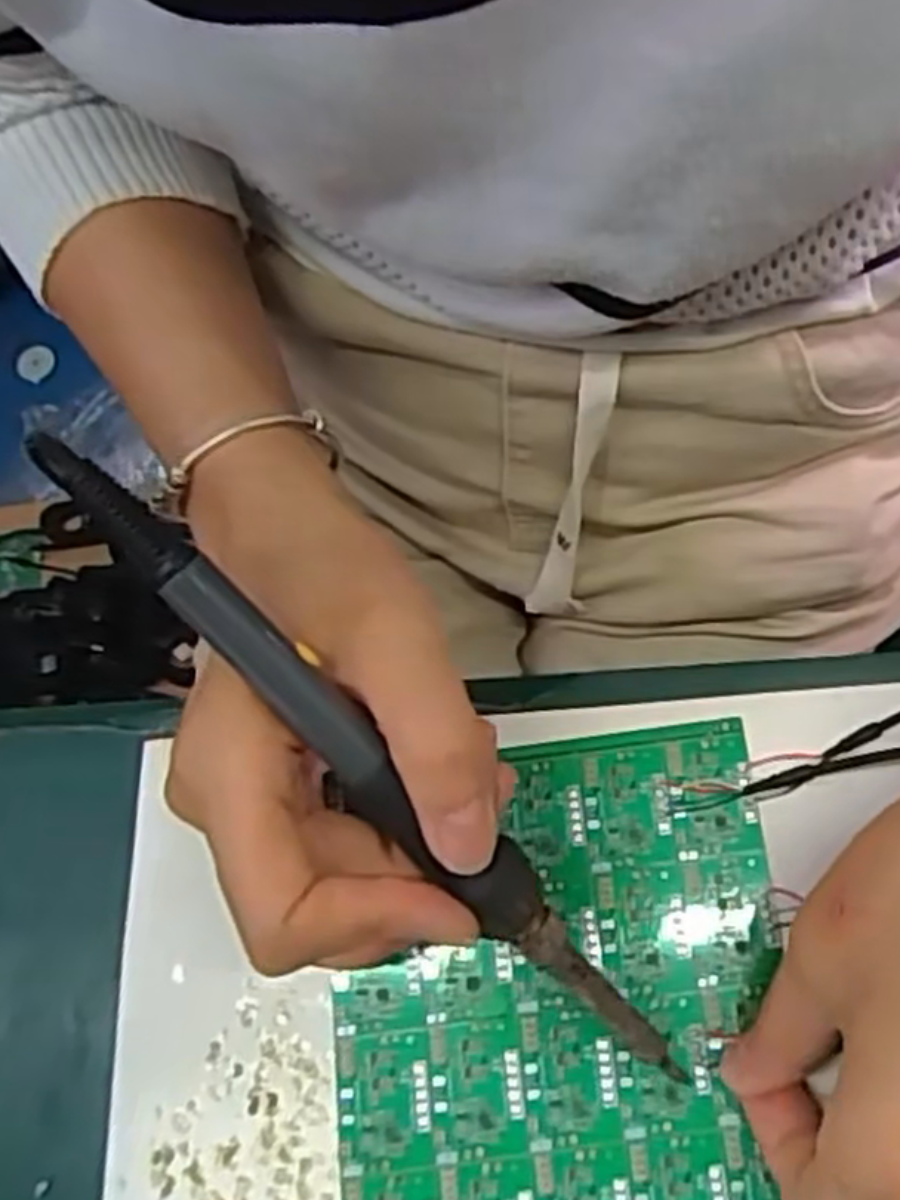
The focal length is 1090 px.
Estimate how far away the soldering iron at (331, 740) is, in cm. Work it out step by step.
Edges: (27, 444), (684, 1073)
Real span across the view ≈ 21.6 cm
Span in pixels = √((684 - 27)² + (1073 - 444)²) = 910 px
Depth = focal length · real span / span in pixels = 1090 · 21.6 / 910 = 25.9 cm
